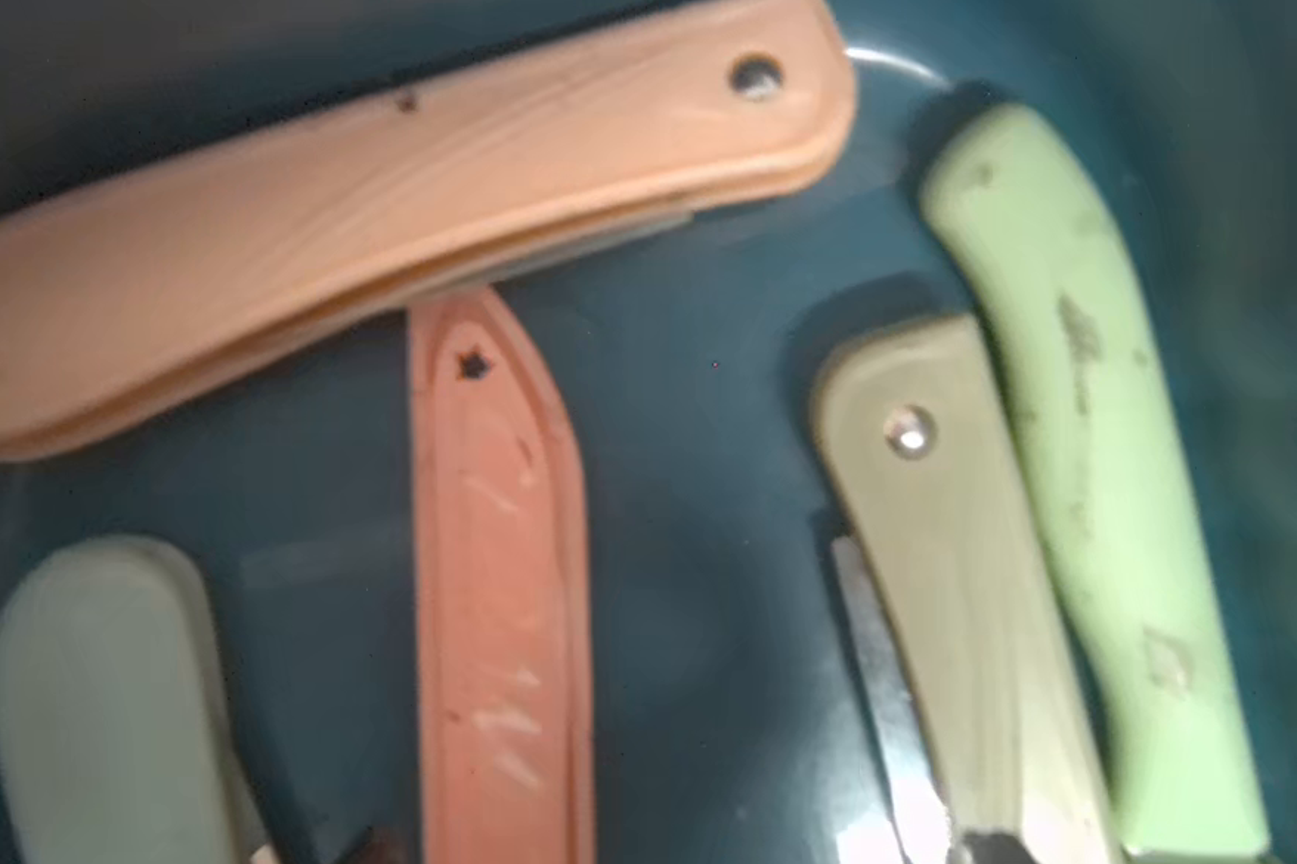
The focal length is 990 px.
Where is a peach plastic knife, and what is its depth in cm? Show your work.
Pixel: (498, 465)
Opposite edges: (422, 759), (589, 755)
Span in pixels = √((589 − 422)² + (759 − 755)²) = 167 px
Real span ≈ 1.8 cm
Distance from the camera = focal length × real span / span in pixels = 990 × 1.8 / 167 = 10.7 cm
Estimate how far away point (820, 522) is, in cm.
11.9
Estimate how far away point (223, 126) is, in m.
0.102
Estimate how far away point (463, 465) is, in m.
0.108
